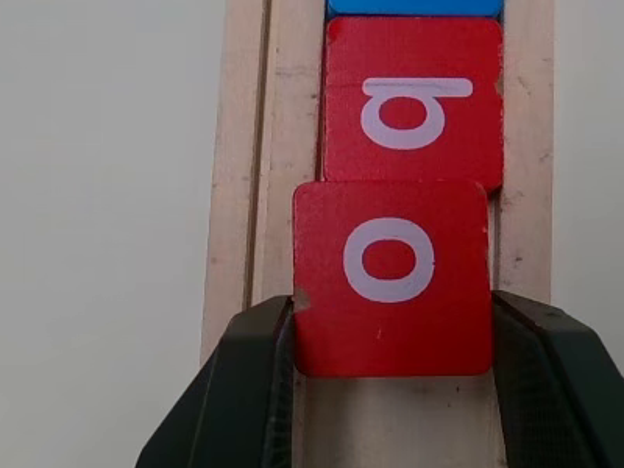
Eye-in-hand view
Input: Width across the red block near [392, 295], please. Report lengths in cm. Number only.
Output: 2.9
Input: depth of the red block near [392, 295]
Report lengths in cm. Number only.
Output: 9.1
